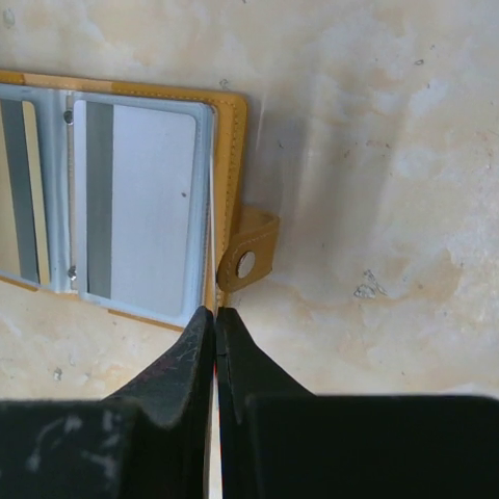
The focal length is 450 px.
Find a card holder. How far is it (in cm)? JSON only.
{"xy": [94, 161], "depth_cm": 19.1}
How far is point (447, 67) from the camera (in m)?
0.145
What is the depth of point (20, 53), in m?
0.196
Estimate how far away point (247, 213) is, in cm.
18.1
